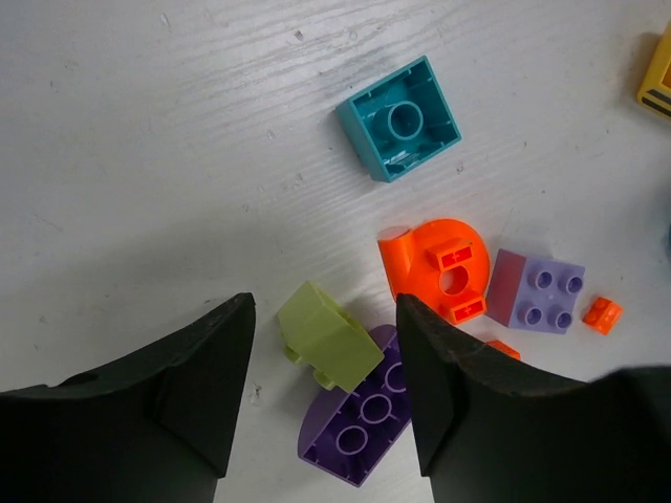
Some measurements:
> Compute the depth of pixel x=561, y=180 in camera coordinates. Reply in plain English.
Depth: 7.3 inches.
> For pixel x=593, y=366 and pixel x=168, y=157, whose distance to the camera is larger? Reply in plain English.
Farther: pixel x=593, y=366
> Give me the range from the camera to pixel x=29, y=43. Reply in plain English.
It's 5.1 inches away.
